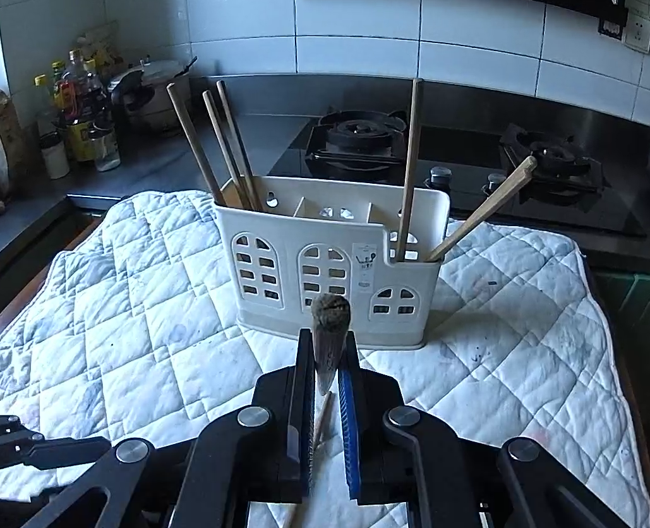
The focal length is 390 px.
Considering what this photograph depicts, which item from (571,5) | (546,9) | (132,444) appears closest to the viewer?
(132,444)

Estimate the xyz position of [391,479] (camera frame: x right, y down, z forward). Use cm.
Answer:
(1.3, 4.3, 6.8)

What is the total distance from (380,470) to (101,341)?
0.400 metres

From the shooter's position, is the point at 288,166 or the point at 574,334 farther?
the point at 288,166

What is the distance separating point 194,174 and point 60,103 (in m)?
0.456

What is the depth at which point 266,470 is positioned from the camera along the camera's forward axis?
69 millimetres

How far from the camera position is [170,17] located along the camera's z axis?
3.016ft

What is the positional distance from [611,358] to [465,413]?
195 millimetres

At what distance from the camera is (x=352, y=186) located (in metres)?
0.338

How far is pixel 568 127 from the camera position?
0.861 meters

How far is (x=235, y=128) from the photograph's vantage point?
334 mm

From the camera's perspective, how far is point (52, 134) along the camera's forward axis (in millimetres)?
727

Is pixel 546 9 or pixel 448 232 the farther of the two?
pixel 546 9

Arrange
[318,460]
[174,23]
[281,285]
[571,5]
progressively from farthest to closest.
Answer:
[174,23] > [571,5] > [281,285] > [318,460]

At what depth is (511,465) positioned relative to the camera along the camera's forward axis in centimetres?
6.3

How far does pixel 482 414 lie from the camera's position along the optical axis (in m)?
0.305

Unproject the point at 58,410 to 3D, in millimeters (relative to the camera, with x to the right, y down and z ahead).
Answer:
(-259, 148, 296)

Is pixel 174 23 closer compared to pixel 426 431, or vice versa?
pixel 426 431

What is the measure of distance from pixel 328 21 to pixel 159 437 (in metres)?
0.984

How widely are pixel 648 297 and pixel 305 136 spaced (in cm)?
81.9

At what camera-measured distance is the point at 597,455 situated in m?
0.253

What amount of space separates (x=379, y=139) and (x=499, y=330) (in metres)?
0.482

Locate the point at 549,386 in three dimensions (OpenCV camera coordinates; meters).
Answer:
(0.217, 0.121, 0.318)
